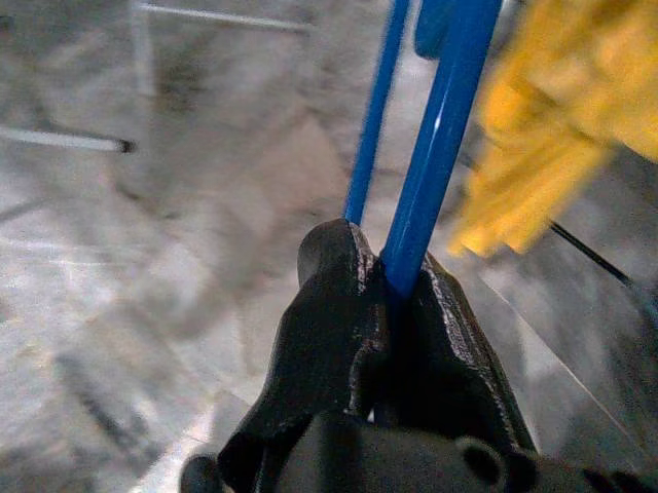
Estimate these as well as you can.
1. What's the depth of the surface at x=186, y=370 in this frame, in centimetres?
The depth is 76.4 centimetres.
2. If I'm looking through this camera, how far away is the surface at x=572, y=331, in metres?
0.950 metres from the camera.
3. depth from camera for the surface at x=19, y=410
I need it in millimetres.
Looks like 691 millimetres.
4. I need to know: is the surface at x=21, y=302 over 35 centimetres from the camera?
yes
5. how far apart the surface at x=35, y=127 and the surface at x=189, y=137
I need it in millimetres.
Looks like 335 millimetres.
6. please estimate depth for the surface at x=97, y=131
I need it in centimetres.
The camera is 96.1 centimetres from the surface at x=97, y=131.
